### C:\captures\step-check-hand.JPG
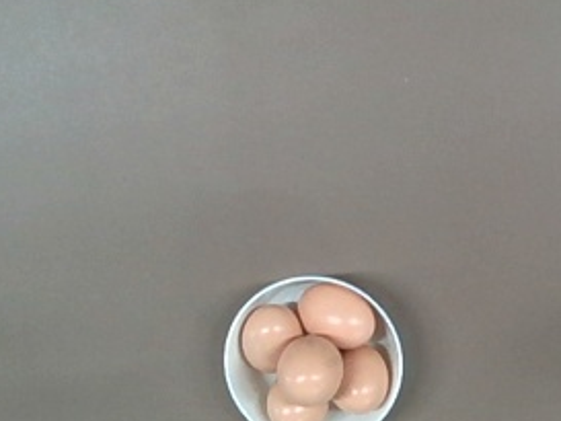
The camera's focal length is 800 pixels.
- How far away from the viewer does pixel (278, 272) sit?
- About 22.8 inches
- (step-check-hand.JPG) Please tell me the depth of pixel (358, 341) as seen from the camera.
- About 20.9 inches
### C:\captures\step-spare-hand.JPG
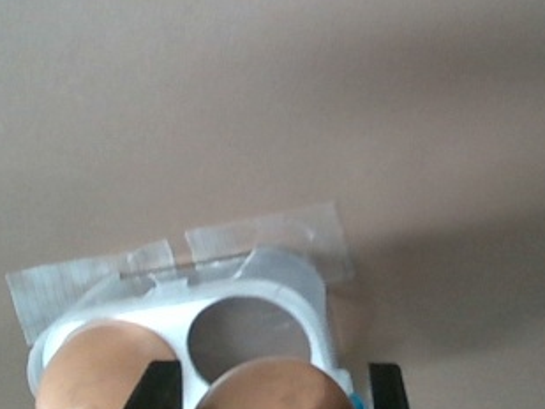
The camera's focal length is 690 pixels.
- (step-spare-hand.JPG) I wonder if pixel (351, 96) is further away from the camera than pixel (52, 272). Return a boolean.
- False
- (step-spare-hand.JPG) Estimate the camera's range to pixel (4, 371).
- About 11.2 inches
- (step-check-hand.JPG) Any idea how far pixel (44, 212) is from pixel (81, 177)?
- About 1.5 inches
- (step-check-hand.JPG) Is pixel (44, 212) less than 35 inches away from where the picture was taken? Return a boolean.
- True
